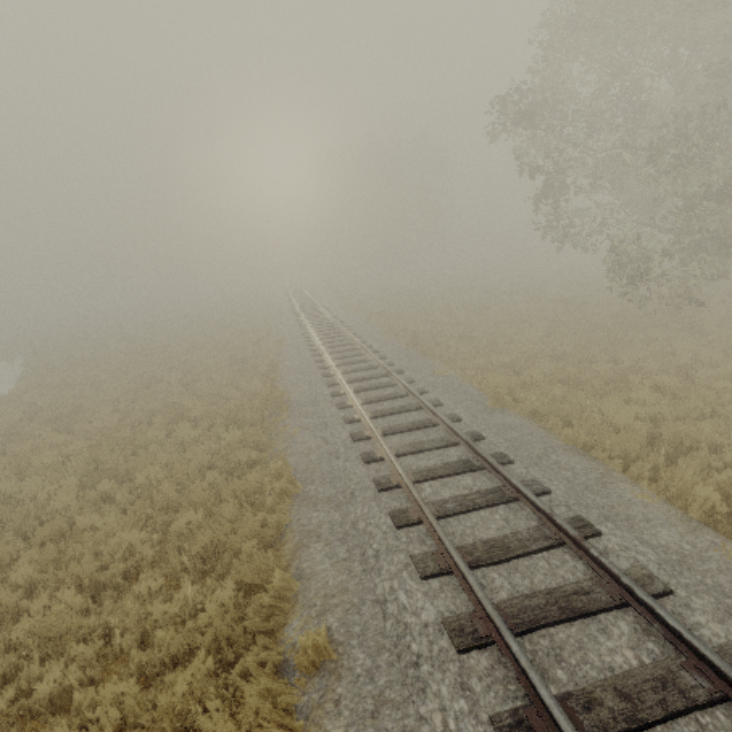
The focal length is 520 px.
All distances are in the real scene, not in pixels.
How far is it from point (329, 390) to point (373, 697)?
10.6 m

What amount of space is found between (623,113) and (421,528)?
21.8 metres

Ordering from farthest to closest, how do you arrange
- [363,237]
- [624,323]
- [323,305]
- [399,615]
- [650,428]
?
1. [363,237]
2. [323,305]
3. [624,323]
4. [650,428]
5. [399,615]

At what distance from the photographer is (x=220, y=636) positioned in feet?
21.4

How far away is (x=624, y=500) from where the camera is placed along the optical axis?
26.6ft

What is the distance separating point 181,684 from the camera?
5800mm

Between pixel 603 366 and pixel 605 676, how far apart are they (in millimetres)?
11604

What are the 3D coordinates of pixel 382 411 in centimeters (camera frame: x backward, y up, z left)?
(-1292, -108, -42)

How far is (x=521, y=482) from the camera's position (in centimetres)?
858

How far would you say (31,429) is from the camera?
16761mm

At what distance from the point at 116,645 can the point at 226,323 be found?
33209mm

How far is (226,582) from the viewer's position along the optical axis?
7991mm

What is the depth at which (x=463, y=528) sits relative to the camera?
7683mm

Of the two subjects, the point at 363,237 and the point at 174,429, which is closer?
the point at 174,429

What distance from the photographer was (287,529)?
8873 mm

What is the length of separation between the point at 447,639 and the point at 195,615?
12.7 feet

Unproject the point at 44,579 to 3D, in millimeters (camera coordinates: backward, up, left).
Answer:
(-8554, -3341, 5099)

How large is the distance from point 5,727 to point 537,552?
21.5ft

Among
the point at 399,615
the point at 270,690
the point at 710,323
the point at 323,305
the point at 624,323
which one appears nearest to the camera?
the point at 270,690

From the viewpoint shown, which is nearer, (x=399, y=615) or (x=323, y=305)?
(x=399, y=615)

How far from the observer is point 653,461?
965 centimetres

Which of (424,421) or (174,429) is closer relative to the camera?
(424,421)

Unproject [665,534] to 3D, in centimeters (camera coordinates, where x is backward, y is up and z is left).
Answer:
(-718, -222, -400)
